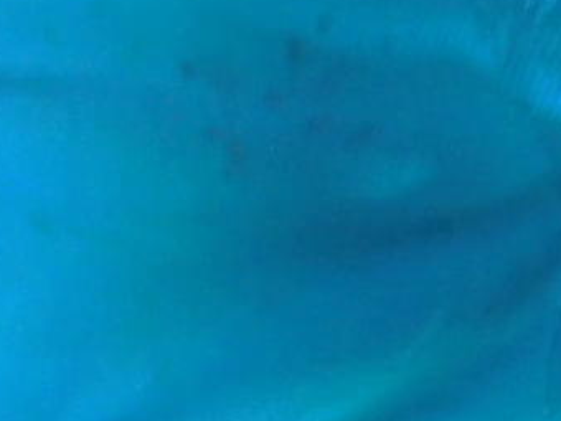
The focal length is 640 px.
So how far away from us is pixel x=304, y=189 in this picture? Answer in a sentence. The camera is 156 mm from pixel x=304, y=189.
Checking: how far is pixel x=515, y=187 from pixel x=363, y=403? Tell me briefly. Somewhere around 62 mm.
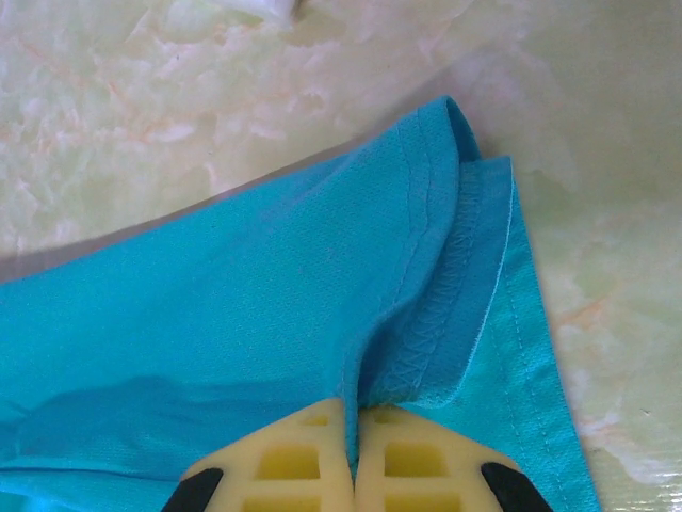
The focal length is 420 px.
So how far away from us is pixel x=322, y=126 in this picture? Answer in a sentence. The camera is 171 mm from pixel x=322, y=126.
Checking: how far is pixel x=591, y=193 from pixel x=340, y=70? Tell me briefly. Somewhere around 104 mm.
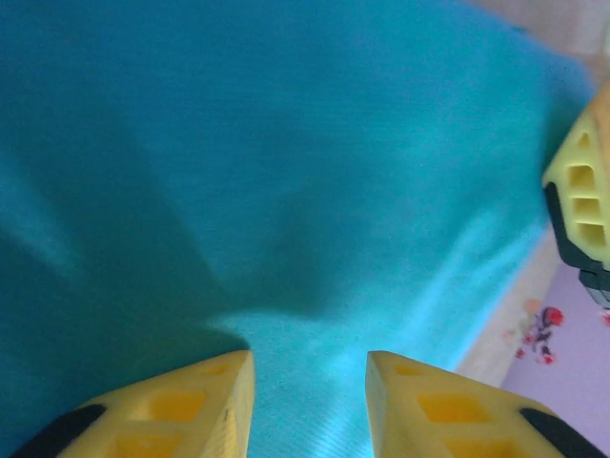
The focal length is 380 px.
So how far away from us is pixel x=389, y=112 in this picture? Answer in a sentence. The camera is 97 mm from pixel x=389, y=112.
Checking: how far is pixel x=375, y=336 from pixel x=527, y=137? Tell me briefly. Somewhere around 102 mm.
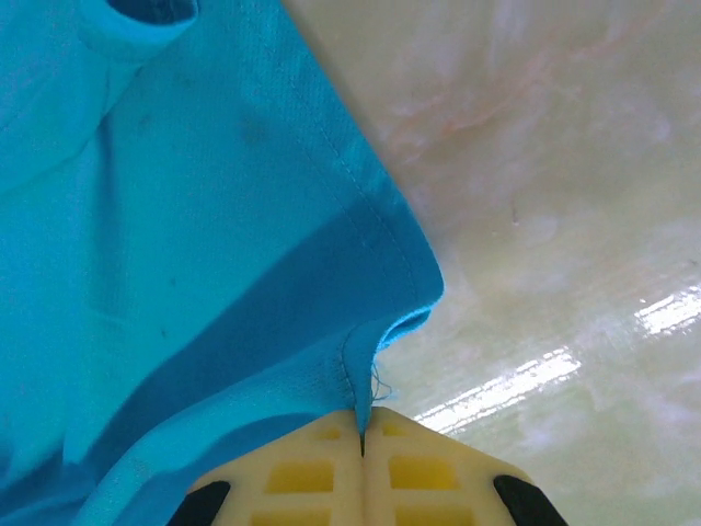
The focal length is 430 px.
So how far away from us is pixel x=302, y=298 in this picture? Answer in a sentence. The camera is 143 mm from pixel x=302, y=298.
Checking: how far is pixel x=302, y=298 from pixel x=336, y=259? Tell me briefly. Somewhere around 19 mm.
